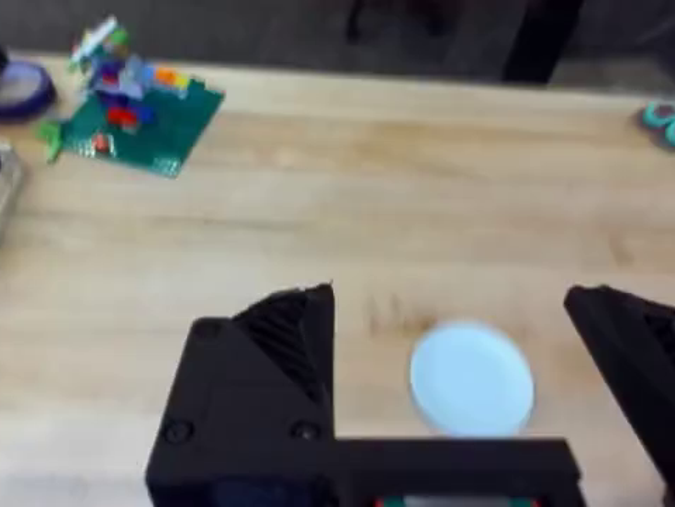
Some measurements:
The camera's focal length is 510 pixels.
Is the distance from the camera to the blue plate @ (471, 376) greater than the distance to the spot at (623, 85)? nope
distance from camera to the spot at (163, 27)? 230.9 cm
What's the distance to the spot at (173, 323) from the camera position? 49.5 cm
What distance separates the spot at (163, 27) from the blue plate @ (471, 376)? 233.3 cm
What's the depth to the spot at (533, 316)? 52.7 cm
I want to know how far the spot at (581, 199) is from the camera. 62.7 cm
